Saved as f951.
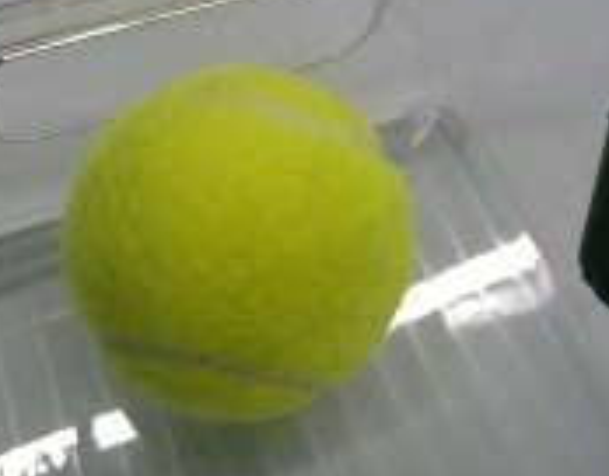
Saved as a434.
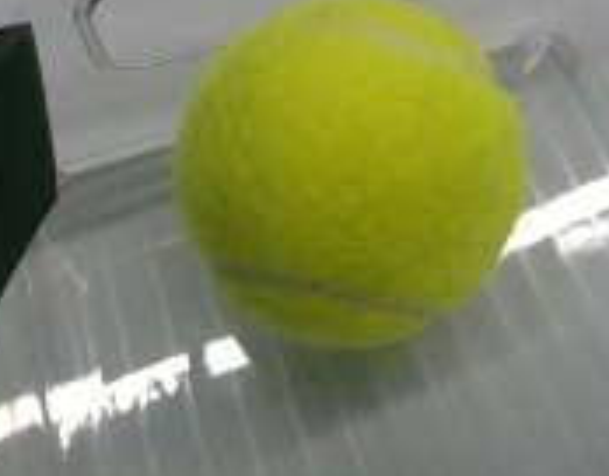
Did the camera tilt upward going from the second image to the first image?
yes
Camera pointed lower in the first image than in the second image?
no
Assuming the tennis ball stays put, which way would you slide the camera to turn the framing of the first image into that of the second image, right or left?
left
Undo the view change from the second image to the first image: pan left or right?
left
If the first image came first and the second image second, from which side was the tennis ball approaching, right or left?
left
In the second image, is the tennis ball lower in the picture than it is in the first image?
no
